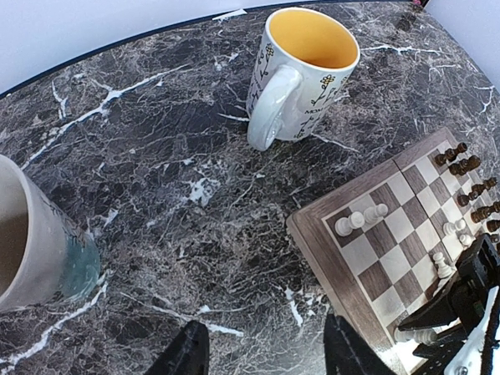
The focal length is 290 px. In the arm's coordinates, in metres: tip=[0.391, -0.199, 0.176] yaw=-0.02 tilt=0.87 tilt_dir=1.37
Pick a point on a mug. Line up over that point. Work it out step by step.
Mug: at (309, 53)
Spot straight below the gripper: (228, 315)
Error right in the image ≈ 0.065 m
Error up in the image ≈ 0.242 m
Image right, in the arm's axes = (cos(yaw), sin(yaw)) = (cos(-0.02), sin(-0.02)) = (1.000, -0.020)
Image up, in the arm's axes = (-sin(yaw), cos(yaw)) = (0.020, 1.000)
Move = error right · image right + error up · image up = 0.065 · (1.000, -0.020) + 0.242 · (0.020, 1.000) = (0.070, 0.241) m
Target = tip + move = (0.391, -0.199) + (0.070, 0.241) = (0.461, 0.042) m
Distance to move = √(0.070² + 0.241²) = 0.251 m
Lined up already (within 0.02 m)? 0.251 ≥ 0.02, so no
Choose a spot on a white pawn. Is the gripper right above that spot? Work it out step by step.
White pawn: at (344, 225)
Spot straight below the gripper: (228, 315)
Error right in the image ≈ 0.099 m
Error up in the image ≈ 0.079 m
Image right, in the arm's axes = (cos(yaw), sin(yaw)) = (cos(-0.02), sin(-0.02)) = (1.000, -0.020)
Image up, in the arm's axes = (-sin(yaw), cos(yaw)) = (0.020, 1.000)
Move = error right · image right + error up · image up = 0.099 · (1.000, -0.020) + 0.079 · (0.020, 1.000) = (0.101, 0.077) m
Target = tip + move = (0.391, -0.199) + (0.101, 0.077) = (0.492, -0.122) m
Distance to move = √(0.101² + 0.077²) = 0.127 m
Lined up (within 0.02 m)? 0.127 ≥ 0.02, so no
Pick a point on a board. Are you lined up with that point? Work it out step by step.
Board: at (376, 272)
Spot straight below the gripper: (228, 315)
Error right in the image ≈ 0.137 m
Error up in the image ≈ 0.035 m
Image right, in the arm's axes = (cos(yaw), sin(yaw)) = (cos(-0.02), sin(-0.02)) = (1.000, -0.020)
Image up, in the arm's axes = (-sin(yaw), cos(yaw)) = (0.020, 1.000)
Move = error right · image right + error up · image up = 0.137 · (1.000, -0.020) + 0.035 · (0.020, 1.000) = (0.138, 0.032) m
Target = tip + move = (0.391, -0.199) + (0.138, 0.032) = (0.529, -0.167) m
Distance to move = √(0.138² + 0.032²) = 0.142 m
Lined up (within 0.02 m)? 0.142 ≥ 0.02, so no
